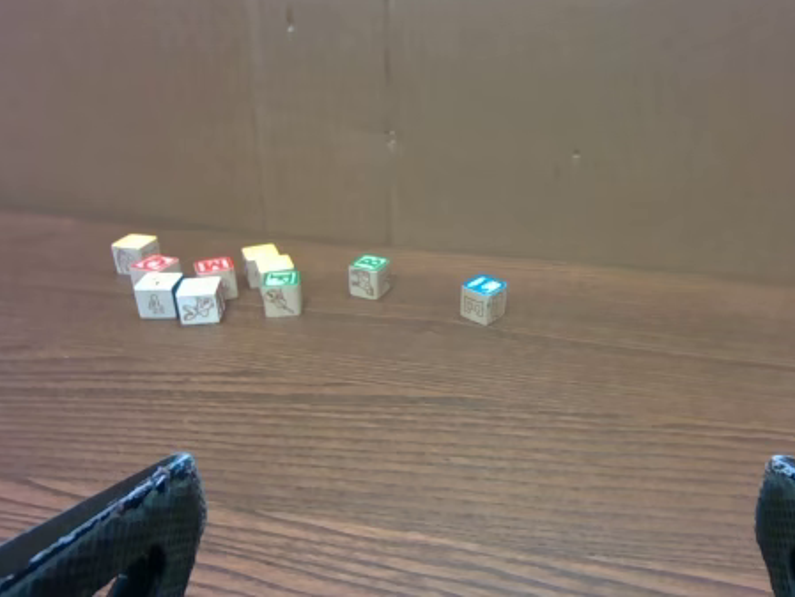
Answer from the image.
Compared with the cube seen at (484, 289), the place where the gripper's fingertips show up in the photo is lower.
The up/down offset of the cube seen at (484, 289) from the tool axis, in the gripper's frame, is 14 cm down.
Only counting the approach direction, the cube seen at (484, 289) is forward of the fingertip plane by 37 cm.
